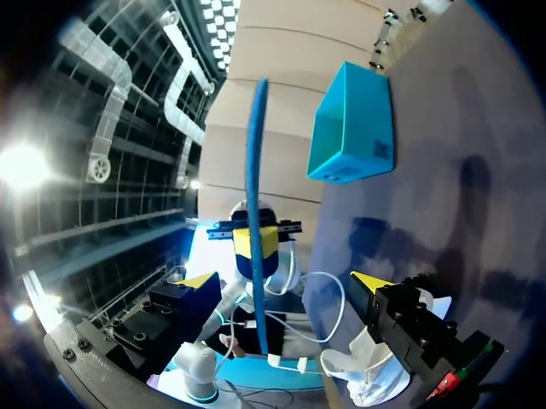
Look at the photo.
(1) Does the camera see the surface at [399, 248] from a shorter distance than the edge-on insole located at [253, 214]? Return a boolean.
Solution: False
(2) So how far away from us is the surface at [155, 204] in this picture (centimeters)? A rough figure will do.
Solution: From the viewpoint of this photo, the surface at [155, 204] is 441 cm away.
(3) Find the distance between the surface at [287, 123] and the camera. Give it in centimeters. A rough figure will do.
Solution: The surface at [287, 123] appears at a camera distance of 173 cm.
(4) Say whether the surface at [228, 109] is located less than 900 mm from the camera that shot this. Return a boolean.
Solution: False
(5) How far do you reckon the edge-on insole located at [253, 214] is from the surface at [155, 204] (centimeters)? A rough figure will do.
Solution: The vector from the edge-on insole located at [253, 214] to the surface at [155, 204] has a length of 579 cm.
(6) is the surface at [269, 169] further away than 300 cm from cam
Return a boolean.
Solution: False
